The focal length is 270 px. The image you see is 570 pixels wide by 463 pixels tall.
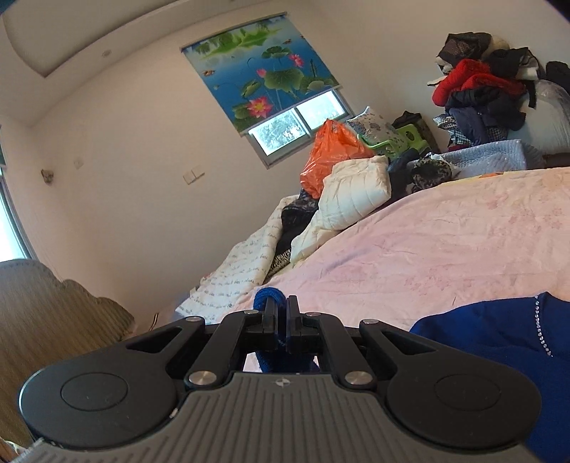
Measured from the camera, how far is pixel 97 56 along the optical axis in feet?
5.290

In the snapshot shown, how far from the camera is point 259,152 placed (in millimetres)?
2359

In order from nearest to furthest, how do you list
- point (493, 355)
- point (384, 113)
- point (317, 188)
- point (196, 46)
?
point (493, 355) → point (317, 188) → point (196, 46) → point (384, 113)

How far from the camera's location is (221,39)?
6.929 feet

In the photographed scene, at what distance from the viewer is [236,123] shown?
226.8 centimetres

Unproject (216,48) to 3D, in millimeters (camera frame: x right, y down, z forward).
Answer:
(-635, -1884, 2114)

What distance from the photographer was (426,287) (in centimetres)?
45.2

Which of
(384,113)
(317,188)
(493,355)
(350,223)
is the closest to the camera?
(493,355)

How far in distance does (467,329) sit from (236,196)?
2.210 metres

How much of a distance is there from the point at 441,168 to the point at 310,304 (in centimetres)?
65.6

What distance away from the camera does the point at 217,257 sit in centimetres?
236.3

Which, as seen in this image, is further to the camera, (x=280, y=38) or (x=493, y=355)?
(x=280, y=38)

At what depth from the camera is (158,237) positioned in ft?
7.334

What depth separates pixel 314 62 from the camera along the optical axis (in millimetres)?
2394

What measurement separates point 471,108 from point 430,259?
1.373m

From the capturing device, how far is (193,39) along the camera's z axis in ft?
6.712

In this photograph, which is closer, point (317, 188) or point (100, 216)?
point (317, 188)

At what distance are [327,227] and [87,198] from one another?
224.8 cm

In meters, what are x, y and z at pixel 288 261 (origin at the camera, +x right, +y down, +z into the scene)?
(0.032, 0.102, 1.128)

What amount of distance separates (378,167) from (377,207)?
0.156 metres

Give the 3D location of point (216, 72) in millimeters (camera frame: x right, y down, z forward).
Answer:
(-614, -1577, 2150)

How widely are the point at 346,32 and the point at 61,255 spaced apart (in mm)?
3897
